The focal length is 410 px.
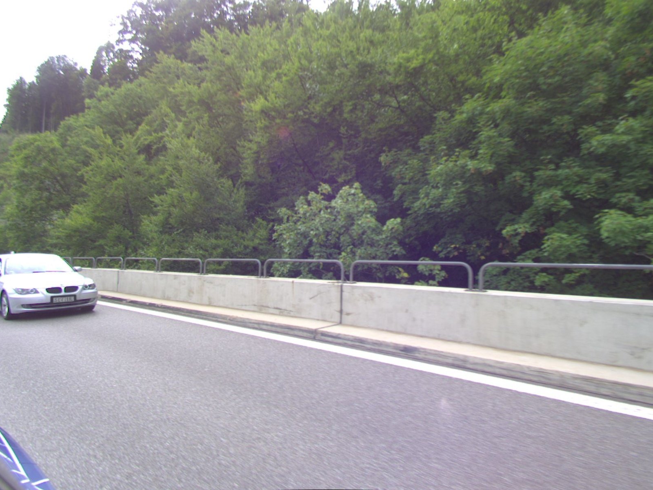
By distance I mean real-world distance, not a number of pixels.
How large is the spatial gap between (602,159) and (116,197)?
2425cm

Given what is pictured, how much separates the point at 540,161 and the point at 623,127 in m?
2.17

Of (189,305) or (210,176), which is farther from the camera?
(210,176)

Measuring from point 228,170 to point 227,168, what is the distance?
10cm

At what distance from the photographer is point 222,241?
1305cm

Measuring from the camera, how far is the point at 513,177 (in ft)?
29.2

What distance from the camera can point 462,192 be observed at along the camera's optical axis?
8.48m

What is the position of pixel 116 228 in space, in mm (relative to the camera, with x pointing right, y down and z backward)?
(-11483, -889, -22445)

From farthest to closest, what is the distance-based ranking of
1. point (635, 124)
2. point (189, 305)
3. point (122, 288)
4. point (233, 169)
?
point (233, 169) > point (122, 288) > point (189, 305) > point (635, 124)

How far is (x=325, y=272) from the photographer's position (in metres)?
11.9

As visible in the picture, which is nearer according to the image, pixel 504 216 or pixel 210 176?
pixel 504 216

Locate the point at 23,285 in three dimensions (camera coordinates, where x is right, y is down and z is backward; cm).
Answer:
(-767, 100, -1037)

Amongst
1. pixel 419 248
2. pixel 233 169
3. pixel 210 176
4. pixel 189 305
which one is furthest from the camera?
pixel 233 169

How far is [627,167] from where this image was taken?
7405 mm

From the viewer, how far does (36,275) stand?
1094cm

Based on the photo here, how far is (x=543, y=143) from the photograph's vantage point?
9.06m

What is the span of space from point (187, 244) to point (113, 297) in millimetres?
3295

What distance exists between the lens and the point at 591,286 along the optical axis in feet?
26.0

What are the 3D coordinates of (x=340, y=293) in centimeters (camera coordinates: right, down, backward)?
(26, 83, -717)

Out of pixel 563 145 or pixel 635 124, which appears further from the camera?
pixel 563 145

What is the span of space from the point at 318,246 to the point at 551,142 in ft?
21.4

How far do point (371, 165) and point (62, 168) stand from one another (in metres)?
33.0

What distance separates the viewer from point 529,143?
8615mm
